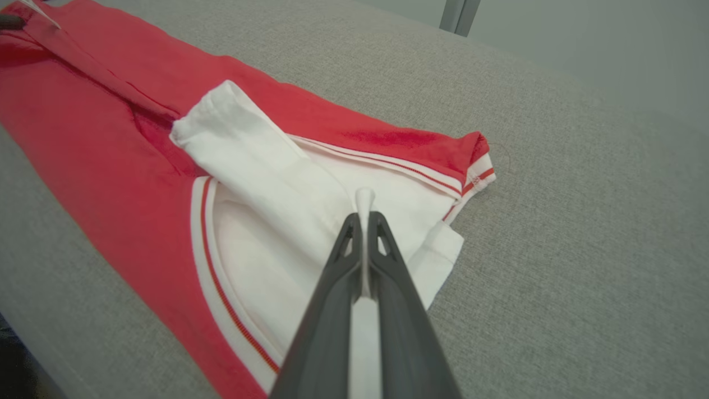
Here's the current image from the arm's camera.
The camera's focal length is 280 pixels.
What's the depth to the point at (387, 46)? 27.5 centimetres
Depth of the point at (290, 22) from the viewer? 29.0 centimetres
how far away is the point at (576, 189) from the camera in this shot 18.3 centimetres
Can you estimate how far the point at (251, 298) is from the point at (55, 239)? 14.0 centimetres
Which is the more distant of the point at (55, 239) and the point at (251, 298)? The point at (55, 239)
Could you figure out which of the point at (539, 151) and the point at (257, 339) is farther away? The point at (539, 151)
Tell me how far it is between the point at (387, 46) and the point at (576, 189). 20.9 centimetres
